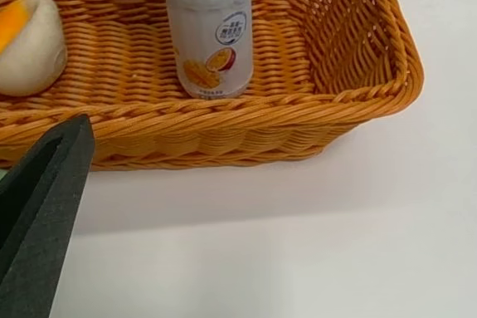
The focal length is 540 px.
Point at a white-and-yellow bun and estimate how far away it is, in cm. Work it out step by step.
Position in the image: (18, 58)
Opposite edges: (13, 2), (23, 95)
Span in the image = √((23 - 13)² + (95 - 2)²) = 94 px
True span ≈ 6.3 cm
Distance from the camera = focal length × true span / span in the image = 540 × 6.3 / 94 = 36.2 cm
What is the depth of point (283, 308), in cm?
30.5
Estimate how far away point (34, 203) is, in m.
0.094
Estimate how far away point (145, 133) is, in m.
0.262
